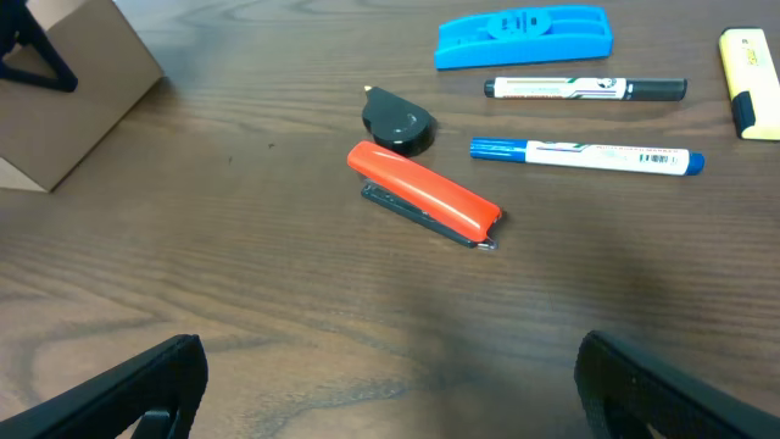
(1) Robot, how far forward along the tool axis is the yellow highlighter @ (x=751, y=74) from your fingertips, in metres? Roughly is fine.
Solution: Still 0.21 metres.
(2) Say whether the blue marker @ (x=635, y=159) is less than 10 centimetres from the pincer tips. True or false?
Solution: false
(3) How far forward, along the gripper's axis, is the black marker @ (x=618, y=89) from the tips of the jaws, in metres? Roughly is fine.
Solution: Estimated 0.23 metres.
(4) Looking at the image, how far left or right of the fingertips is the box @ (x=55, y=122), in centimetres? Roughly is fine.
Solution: From here, 31 centimetres to the left.
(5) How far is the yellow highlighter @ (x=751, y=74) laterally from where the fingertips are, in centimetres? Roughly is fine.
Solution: Roughly 25 centimetres to the right.
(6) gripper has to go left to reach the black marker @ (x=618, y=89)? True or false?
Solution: false
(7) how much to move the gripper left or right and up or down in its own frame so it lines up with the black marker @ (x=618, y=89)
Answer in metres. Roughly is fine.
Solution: Go 0.17 metres to the right and 0.04 metres up.
